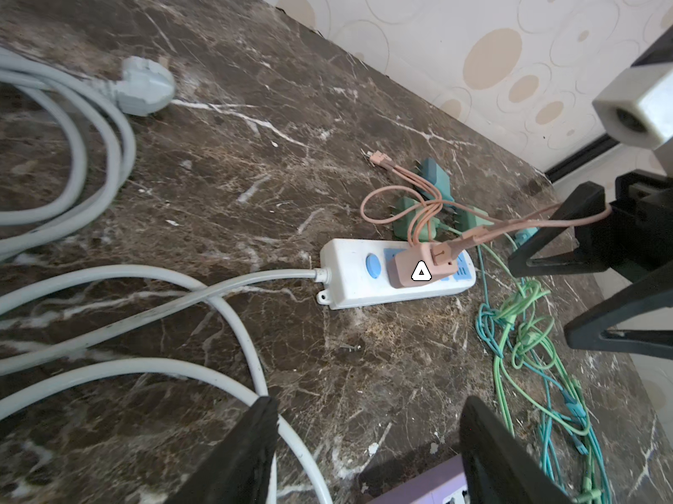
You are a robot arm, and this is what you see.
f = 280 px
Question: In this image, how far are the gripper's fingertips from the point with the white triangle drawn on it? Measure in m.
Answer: 0.142 meters

